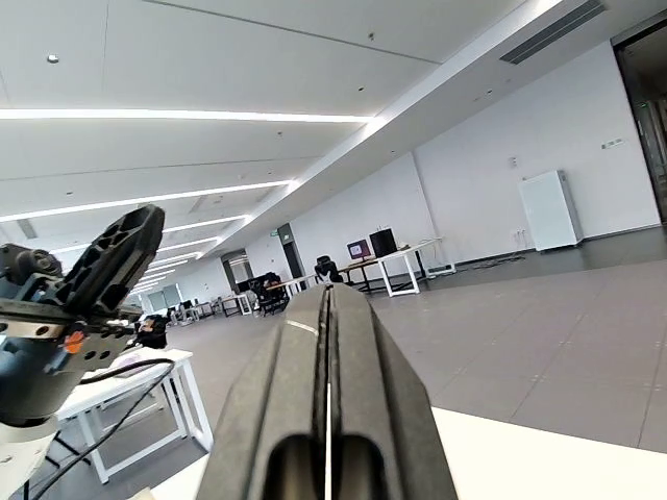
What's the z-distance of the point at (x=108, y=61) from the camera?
193.6 centimetres
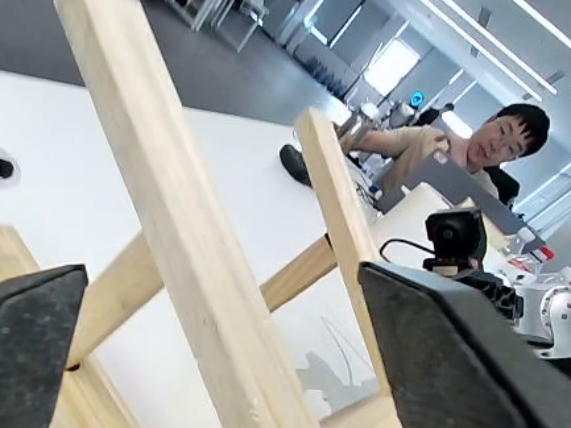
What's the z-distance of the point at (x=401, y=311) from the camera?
7.8 centimetres
